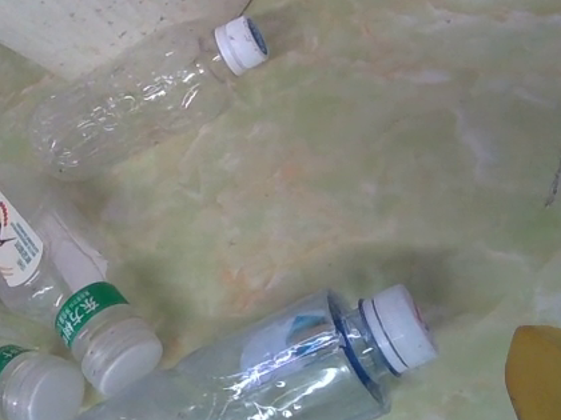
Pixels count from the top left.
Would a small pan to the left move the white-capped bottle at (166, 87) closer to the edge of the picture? No
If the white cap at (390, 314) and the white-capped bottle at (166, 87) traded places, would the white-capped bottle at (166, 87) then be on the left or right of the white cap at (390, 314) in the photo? Right
